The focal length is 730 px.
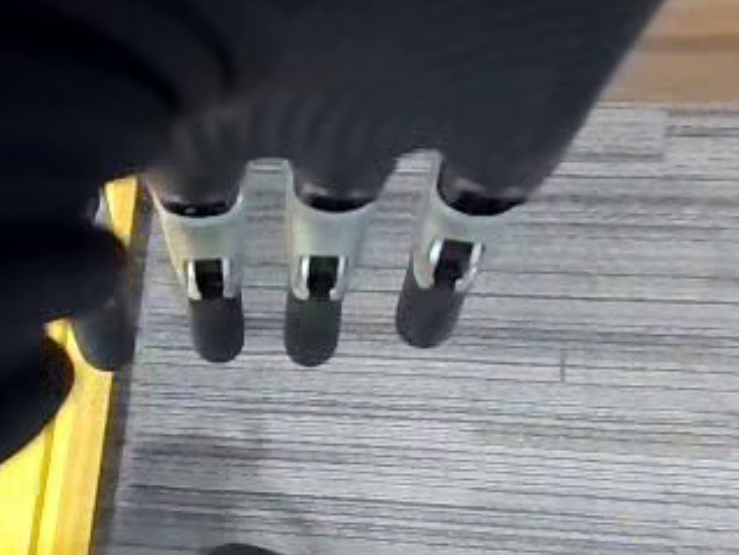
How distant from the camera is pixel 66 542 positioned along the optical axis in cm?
33.6

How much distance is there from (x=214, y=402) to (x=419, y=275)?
39.7 centimetres

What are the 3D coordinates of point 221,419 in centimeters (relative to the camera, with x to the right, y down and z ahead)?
(-11.1, 10.7, 54.8)

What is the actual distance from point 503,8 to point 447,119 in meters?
0.024

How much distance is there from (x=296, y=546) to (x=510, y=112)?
479 mm

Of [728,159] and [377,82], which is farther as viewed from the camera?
[728,159]

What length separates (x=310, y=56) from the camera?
0.291 ft

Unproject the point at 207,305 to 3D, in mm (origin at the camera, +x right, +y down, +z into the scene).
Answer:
(-45, 7, 204)

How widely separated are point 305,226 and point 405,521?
42.8 centimetres

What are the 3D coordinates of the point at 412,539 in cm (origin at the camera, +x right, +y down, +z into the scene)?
(3.4, 19.4, 53.7)

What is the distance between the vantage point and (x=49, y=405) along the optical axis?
7.3cm

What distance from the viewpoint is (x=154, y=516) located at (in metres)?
0.517

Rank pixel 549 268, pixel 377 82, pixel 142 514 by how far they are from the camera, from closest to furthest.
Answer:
pixel 377 82, pixel 142 514, pixel 549 268

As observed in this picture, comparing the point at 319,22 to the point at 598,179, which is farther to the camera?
the point at 598,179

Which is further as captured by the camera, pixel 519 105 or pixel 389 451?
pixel 389 451

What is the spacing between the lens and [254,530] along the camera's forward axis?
526 mm

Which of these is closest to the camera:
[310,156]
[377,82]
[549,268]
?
[377,82]

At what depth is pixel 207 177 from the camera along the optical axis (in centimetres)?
12.2

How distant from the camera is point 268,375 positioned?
565mm

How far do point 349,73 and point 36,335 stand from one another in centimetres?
4.9

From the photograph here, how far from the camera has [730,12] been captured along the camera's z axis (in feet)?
1.868

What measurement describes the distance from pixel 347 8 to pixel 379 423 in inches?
19.85

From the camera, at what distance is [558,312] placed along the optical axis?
1.982 feet
